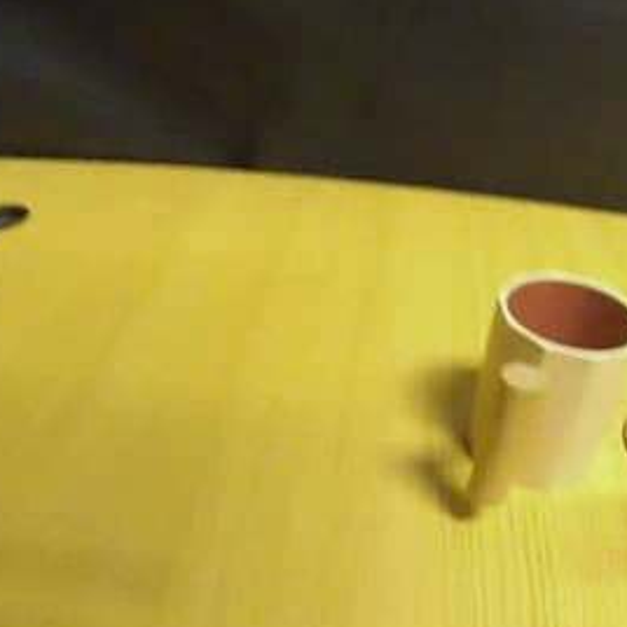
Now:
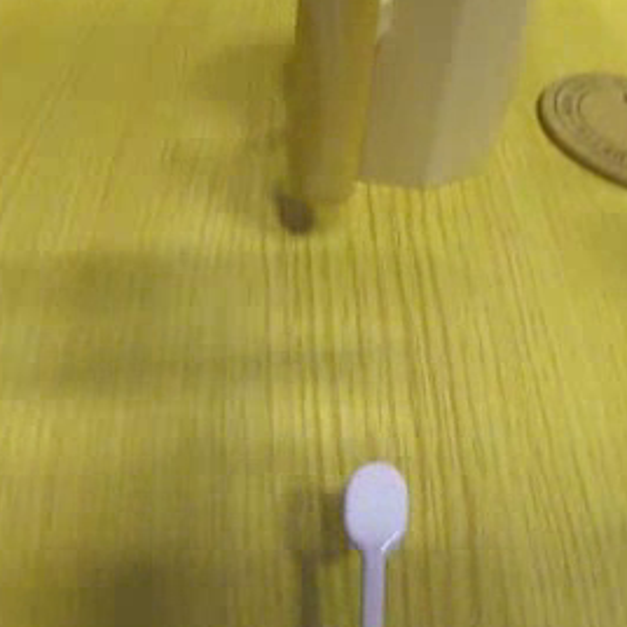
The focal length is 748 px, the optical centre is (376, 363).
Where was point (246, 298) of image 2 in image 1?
[429, 566]
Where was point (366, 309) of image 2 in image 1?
[502, 571]
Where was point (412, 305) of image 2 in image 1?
[532, 571]
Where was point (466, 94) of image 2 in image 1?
[582, 436]
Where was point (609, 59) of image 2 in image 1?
out of view
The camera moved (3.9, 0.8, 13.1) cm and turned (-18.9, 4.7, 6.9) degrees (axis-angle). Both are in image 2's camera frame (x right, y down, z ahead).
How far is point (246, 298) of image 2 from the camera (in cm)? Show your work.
In image 1: (429, 566)
Lens distortion: too large to triangulate
Depth ≈ 21.8 cm
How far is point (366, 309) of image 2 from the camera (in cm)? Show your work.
In image 1: (502, 571)
Lens distortion: too large to triangulate
Depth ≈ 21.9 cm
